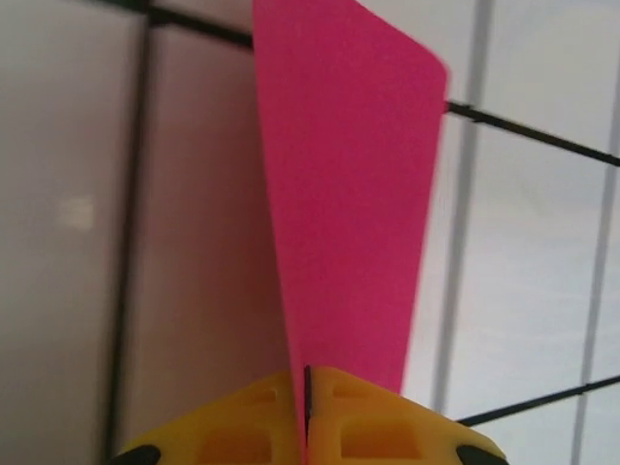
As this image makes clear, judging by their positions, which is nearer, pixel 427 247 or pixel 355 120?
pixel 355 120

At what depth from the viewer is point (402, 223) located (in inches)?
5.18

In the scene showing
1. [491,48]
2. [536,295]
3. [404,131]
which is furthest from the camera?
[536,295]

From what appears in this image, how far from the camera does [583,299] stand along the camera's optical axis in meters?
0.20

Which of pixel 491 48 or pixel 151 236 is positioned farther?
pixel 491 48

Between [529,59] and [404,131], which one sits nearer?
[404,131]

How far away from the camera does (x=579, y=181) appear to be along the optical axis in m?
0.19

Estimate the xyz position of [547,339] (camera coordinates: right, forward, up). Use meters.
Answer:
(0.093, 0.188, -0.042)

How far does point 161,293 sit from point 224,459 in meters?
0.04

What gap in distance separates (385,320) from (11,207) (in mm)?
93

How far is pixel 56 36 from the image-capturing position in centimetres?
7.8

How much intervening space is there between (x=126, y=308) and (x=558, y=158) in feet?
0.53

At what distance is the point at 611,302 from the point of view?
0.22 m

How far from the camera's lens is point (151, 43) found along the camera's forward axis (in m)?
0.09

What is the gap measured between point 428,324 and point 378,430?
0.08 metres

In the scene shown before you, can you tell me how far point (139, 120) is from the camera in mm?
88

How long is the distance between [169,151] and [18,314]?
0.130ft

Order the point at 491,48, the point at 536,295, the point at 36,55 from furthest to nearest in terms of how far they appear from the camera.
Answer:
the point at 536,295 → the point at 491,48 → the point at 36,55

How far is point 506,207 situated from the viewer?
16.2 centimetres

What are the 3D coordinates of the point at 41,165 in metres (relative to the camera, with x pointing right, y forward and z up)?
(-0.046, 0.079, 0.011)

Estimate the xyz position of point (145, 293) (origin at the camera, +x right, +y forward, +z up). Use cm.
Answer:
(-3.2, 9.2, -1.2)

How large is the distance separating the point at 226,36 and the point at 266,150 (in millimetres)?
25

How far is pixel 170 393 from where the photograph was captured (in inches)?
3.85
